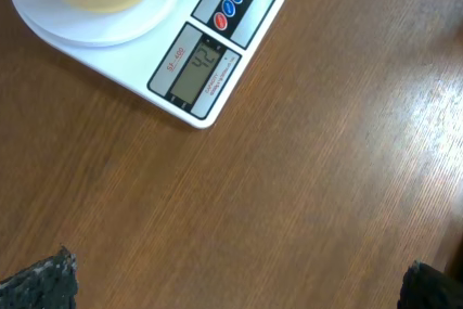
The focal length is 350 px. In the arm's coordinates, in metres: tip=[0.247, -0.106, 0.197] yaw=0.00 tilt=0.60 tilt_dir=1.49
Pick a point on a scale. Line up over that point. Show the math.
Scale: pixel (172, 47)
Where the gripper would land: (228, 229)
Error right in the picture: about -0.050 m
Error up in the picture: about 0.152 m
Picture right, in the arm's axes = (cos(yaw), sin(yaw)) = (cos(0.00), sin(0.00)) = (1.000, 0.000)
Picture up, in the arm's axes = (-sin(yaw), cos(yaw)) = (0.000, 1.000)
Move = error right * picture right + error up * picture up = -0.050 * (1.000, 0.000) + 0.152 * (0.000, 1.000) = (-0.050, 0.152) m
New position = tip + move = (0.247, -0.106) + (-0.050, 0.152) = (0.197, 0.046) m
Length of the move = sqrt((-0.050)^2 + 0.152^2) = 0.160 m
Lined up to begin with (within 0.02 m)? 0.160 >= 0.02, so no
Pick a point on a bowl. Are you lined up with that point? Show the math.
Bowl: pixel (110, 1)
Where the gripper would land: (228, 229)
Error right in the picture: about -0.089 m
Error up in the picture: about 0.163 m
Picture right, in the arm's axes = (cos(yaw), sin(yaw)) = (cos(0.00), sin(0.00)) = (1.000, 0.000)
Picture up, in the arm's axes = (-sin(yaw), cos(yaw)) = (0.000, 1.000)
Move = error right * picture right + error up * picture up = -0.089 * (1.000, 0.000) + 0.163 * (0.000, 1.000) = (-0.089, 0.163) m
New position = tip + move = (0.247, -0.106) + (-0.089, 0.163) = (0.158, 0.057) m
Length of the move = sqrt((-0.089)^2 + 0.163^2) = 0.186 m
Lined up (within 0.02 m)? 0.186 >= 0.02, so no
